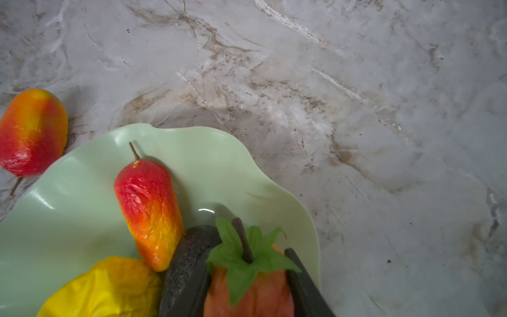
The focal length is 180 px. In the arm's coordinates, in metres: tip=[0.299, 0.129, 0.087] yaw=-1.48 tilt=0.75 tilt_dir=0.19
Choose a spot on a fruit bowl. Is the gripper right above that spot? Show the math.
Fruit bowl: at (64, 228)
Where the gripper would land: (248, 257)
Offset right in the image: about -0.146 m
Offset up in the image: about 0.011 m
Image right, in the arm's axes = (cos(yaw), sin(yaw)) = (cos(-1.48), sin(-1.48)) = (0.091, -0.996)
Image up, in the arm's axes = (-sin(yaw), cos(yaw)) = (0.996, 0.091)
Move = offset right * image right + offset up * image up = -0.146 * (0.091, -0.996) + 0.011 * (0.996, 0.091) = (-0.002, 0.146) m
New position = tip + move = (0.299, 0.129) + (-0.002, 0.146) = (0.297, 0.275) m
Length of the move = sqrt((-0.002)^2 + 0.146^2) = 0.146 m
Lined up (within 0.02 m)? 0.146 >= 0.02, so no
